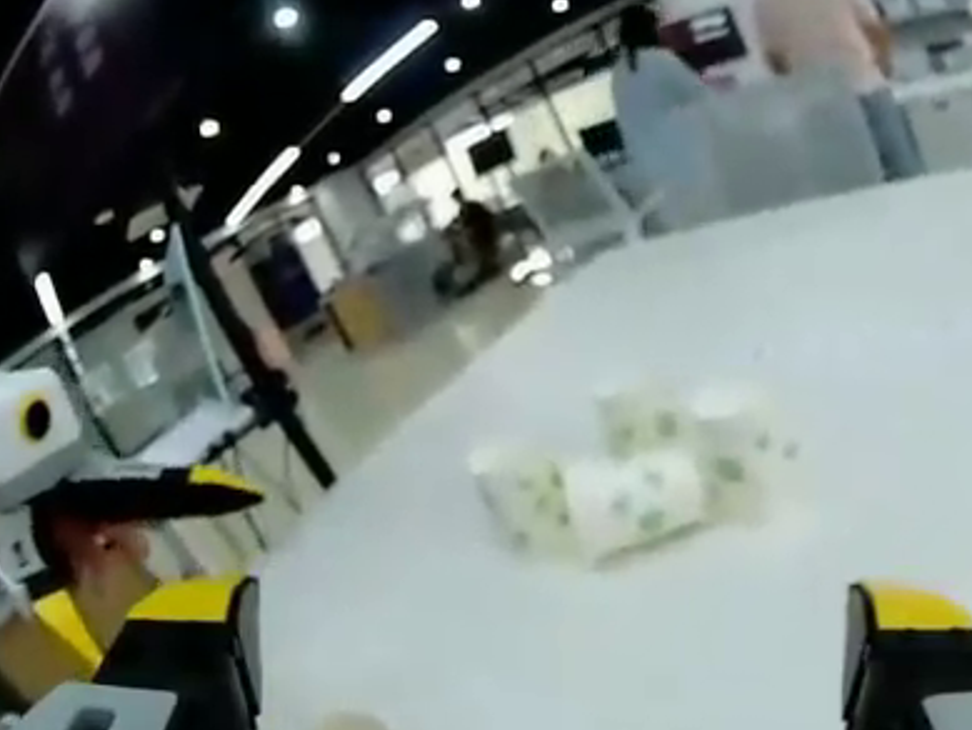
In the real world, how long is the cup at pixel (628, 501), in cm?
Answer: Approximately 8.4 centimeters.
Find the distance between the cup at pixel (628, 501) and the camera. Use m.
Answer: Somewhere near 0.317 meters.
